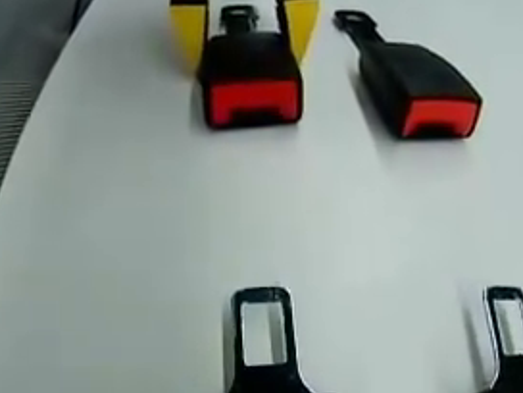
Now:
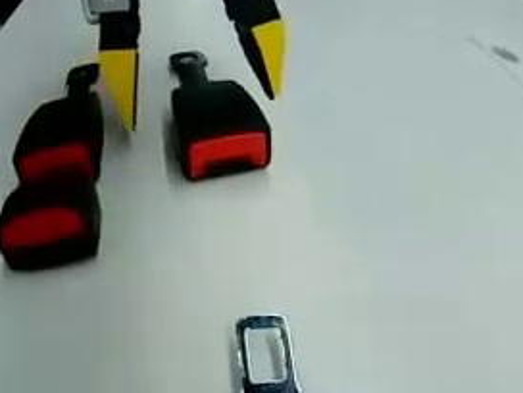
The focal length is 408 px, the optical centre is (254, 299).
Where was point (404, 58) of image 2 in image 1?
out of view
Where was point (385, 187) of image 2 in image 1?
out of view
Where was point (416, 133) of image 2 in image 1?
out of view
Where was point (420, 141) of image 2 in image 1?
out of view
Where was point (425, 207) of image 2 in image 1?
out of view
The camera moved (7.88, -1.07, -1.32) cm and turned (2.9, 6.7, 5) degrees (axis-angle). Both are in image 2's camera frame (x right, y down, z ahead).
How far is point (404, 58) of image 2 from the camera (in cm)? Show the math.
Match in image 1: out of view, so can't triangulate
Depth by eye ~ 31.0 cm
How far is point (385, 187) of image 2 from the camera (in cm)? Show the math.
Match in image 1: out of view, so can't triangulate
Depth by eye ~ 23.0 cm
